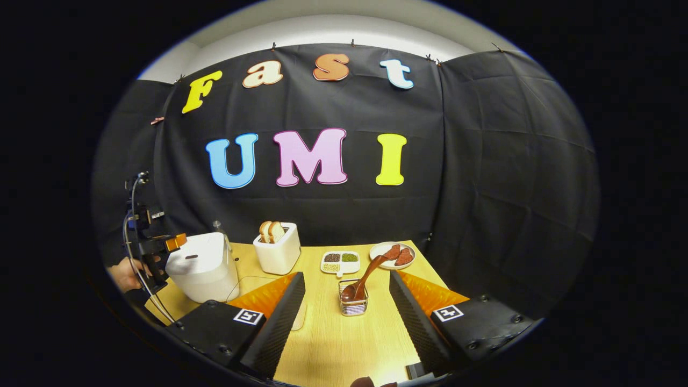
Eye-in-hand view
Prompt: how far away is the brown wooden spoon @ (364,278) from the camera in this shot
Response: approximately 423 mm

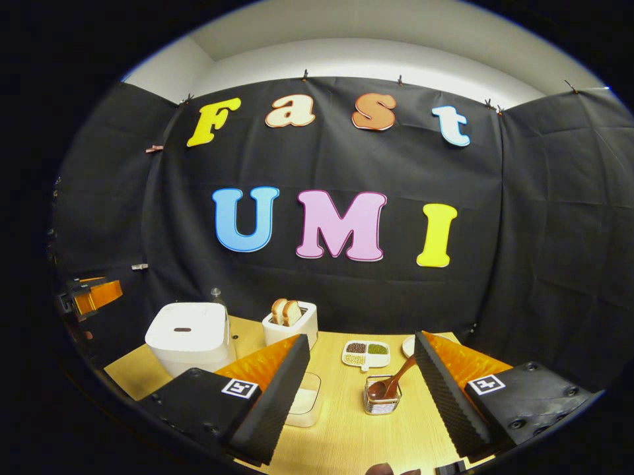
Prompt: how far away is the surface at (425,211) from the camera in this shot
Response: approximately 813 mm

